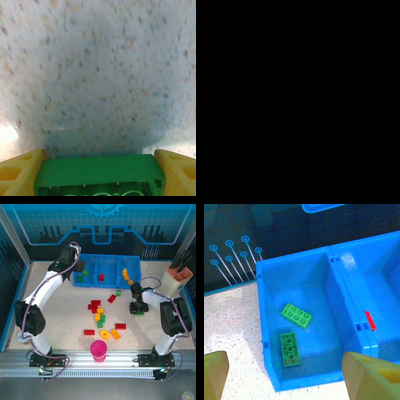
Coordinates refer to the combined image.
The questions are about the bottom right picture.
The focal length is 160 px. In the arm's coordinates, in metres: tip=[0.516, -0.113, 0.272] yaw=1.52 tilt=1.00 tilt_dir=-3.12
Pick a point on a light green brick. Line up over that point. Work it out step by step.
Light green brick: pixel (296, 316)
Going straight down, the gripper lands at: (298, 381)
Error right in the picture ~ 0.000 m
Error up in the picture ~ 0.133 m
Picture right, in the arm's axes = (cos(yaw), sin(yaw)) = (cos(1.52), sin(1.52)) = (0.051, 0.999)
Picture up, in the arm's axes = (-sin(yaw), cos(yaw)) = (-0.999, 0.051)
Move = error right * picture right + error up * picture up = 0.000 * (0.051, 0.999) + 0.133 * (-0.999, 0.051) = (-0.133, 0.007) m
Target = tip + move = (0.516, -0.113) + (-0.133, 0.007) = (0.383, -0.106) m
Length of the move = sqrt((-0.133)**2 + 0.007**2) = 0.133 m
Lined up before moving (within 0.02 m)? 0.133 >= 0.02, so no
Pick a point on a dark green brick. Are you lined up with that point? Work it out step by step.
Dark green brick: pixel (290, 349)
Going straight down, the gripper lands at: (298, 381)
Error right in the picture ~ -0.016 m
Error up in the picture ~ 0.062 m
Picture right, in the arm's axes = (cos(yaw), sin(yaw)) = (cos(1.52), sin(1.52)) = (0.051, 0.999)
Picture up, in the arm's axes = (-sin(yaw), cos(yaw)) = (-0.999, 0.051)
Move = error right * picture right + error up * picture up = -0.016 * (0.051, 0.999) + 0.062 * (-0.999, 0.051) = (-0.063, -0.013) m
Target = tip + move = (0.516, -0.113) + (-0.063, -0.013) = (0.453, -0.126) m
Length of the move = sqrt((-0.063)**2 + (-0.013)**2) = 0.064 m
Lined up (within 0.02 m)? 0.064 >= 0.02, so no
